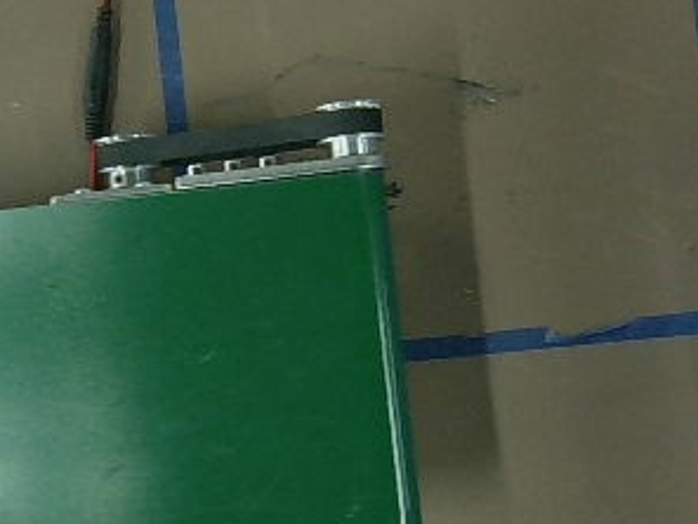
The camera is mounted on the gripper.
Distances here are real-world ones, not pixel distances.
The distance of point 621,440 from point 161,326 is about 0.21 m.
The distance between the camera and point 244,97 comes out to 0.50 m.
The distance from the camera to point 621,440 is 0.49 m.
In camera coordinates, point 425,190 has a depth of 0.49 m.
